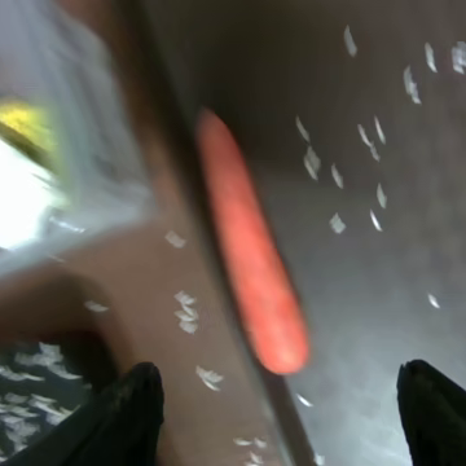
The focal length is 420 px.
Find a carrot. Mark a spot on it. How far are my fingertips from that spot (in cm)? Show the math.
Where the fingertips would meet: pixel (275, 382), depth ≈ 9.5 cm
Carrot: pixel (267, 299), depth ≈ 20.6 cm
Forward = object depth - fingertip depth = 20.6 - 9.5 = 11.1 cm
Right of the fingertips ≈ -0.5 cm
Down from the fingertips ≈ -0.1 cm
Distance = sqrt(forward^2 + right^2 + down^2) = sqrt(11.1^2 + (-0.5)^2 + (-0.1)^2) = 11.1 cm
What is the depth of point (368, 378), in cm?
22.9
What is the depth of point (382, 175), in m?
0.224
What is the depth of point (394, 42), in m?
0.221
